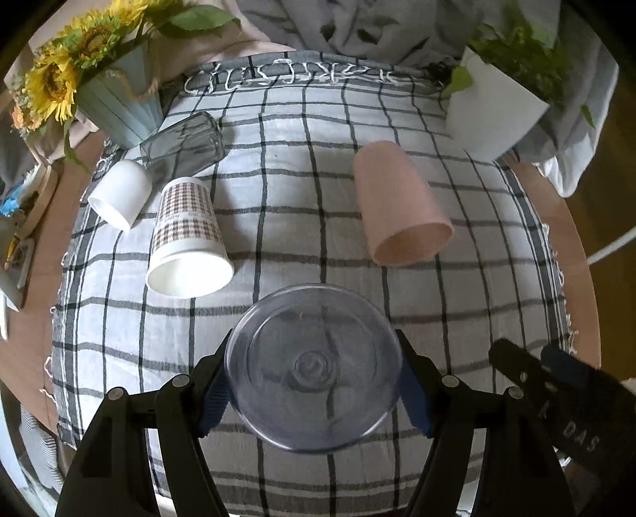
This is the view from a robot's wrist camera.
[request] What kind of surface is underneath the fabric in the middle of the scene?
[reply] The fabric is spread over a brown table with a rounded edge.
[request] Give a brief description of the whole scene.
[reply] Several cups, including a pink one, a plain white one and a patterned one, lie on a fringed checked cloth spread over a brown table. A pot of sunflowers and a white pot with a green plant sit at the far side. In the foreground, black gripper arms hold a clear round container.
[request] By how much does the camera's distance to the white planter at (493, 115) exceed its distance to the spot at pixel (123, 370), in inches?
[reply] 1.2
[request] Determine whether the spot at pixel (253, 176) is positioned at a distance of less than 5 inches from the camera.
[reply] nope
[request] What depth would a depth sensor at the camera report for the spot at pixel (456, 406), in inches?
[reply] 2.3
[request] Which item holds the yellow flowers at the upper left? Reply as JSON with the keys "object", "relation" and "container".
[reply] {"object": "yellow flowers", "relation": "in", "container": "grey-blue pot"}
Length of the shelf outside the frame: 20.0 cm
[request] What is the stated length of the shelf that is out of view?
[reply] 20.0 cm
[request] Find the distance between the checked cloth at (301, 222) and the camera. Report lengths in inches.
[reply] 9.2
